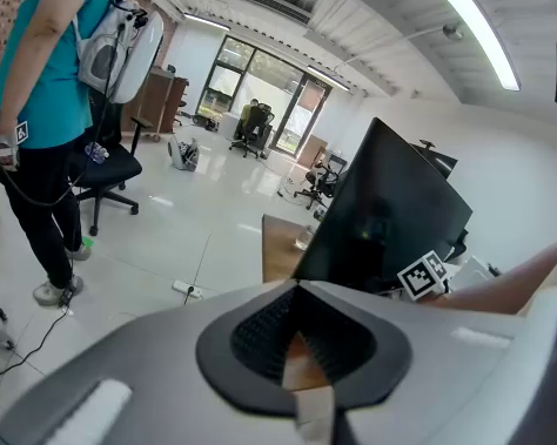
Estimate depth: the monitor at (394, 207). -> roughly 31 cm
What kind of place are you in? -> A bright, office-like room with a shiny tiled floor
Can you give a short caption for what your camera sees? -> Person with a backpack near a large black screen
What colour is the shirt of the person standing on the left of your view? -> The standing person's shirt is teal.
